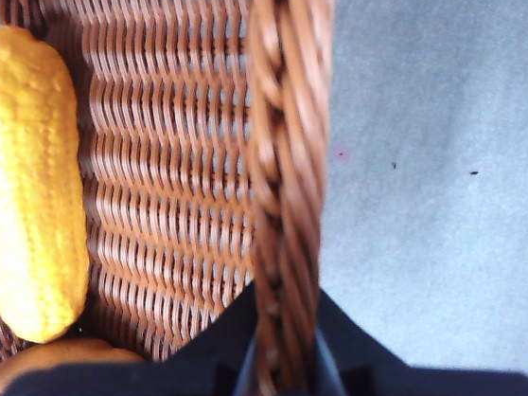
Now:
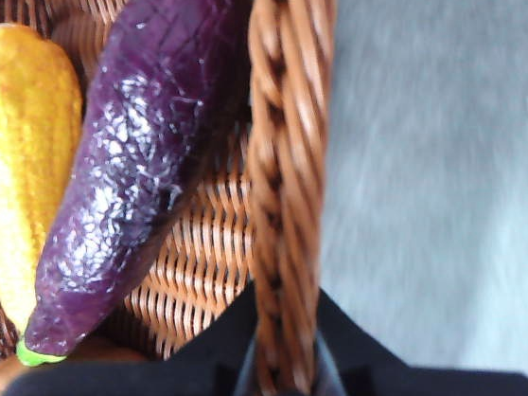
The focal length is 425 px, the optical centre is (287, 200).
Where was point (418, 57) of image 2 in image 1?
out of view
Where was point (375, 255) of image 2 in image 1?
[347, 93]
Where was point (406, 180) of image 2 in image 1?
[367, 41]
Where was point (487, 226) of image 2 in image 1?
[413, 67]
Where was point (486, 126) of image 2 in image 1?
[412, 5]
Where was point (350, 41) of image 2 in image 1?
out of view
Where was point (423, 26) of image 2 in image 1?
out of view
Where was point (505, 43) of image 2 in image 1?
out of view
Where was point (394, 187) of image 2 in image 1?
[359, 46]
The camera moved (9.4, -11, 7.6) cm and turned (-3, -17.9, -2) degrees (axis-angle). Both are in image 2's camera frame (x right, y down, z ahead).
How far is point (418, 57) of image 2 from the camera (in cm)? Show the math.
Match in image 1: out of view, so can't triangulate
Estimated depth ≈ 16.5 cm
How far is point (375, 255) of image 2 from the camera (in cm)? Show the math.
Match in image 1: (347, 93)
Lens distortion: small
Without the rotation = (347, 93) rotated by (3, 17.9, 2) degrees = (501, 61)
Parallax in y = 61 - 255 = -194 px
Pixels from centre = 61 - 200 = -139 px
Depth = (focal length · move down - pixels from centre · move ahead) / parallax = (425 · (-11) - (-139) · 7.6) / (-194) = (-4675 - (-1056.4)) / (-194) = -3618.6 / (-194) = 18.7 cm
